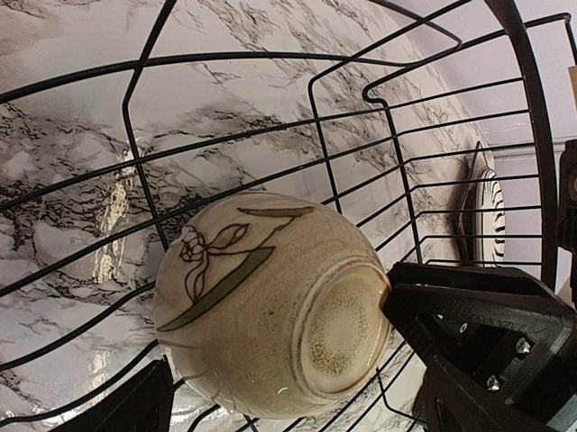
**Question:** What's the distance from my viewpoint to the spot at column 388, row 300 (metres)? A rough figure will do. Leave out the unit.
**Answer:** 0.12

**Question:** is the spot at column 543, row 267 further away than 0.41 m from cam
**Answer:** no

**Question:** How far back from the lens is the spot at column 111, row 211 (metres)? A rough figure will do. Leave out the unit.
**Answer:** 0.13

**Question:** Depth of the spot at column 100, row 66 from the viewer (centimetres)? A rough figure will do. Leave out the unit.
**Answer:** 12

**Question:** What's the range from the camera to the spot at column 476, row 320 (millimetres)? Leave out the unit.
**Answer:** 103

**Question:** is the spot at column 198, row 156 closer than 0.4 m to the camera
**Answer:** yes

